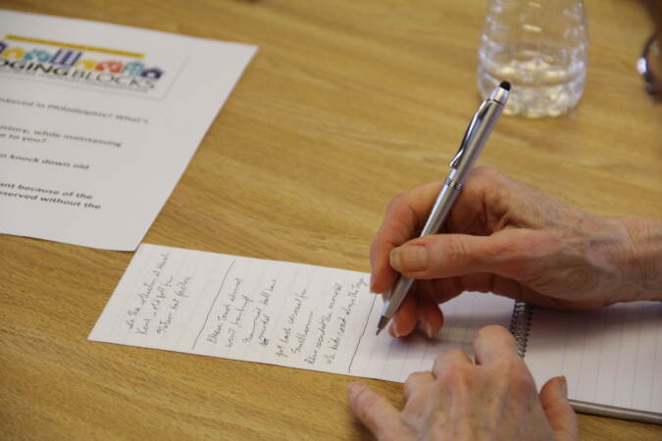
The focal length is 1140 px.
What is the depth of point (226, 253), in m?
0.608
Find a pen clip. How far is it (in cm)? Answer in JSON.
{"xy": [469, 133], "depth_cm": 54.4}
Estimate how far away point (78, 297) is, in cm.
58.5
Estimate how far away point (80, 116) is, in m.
0.699
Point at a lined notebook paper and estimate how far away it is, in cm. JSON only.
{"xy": [275, 315], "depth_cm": 57.5}
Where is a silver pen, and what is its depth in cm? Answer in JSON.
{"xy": [451, 185], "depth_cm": 55.5}
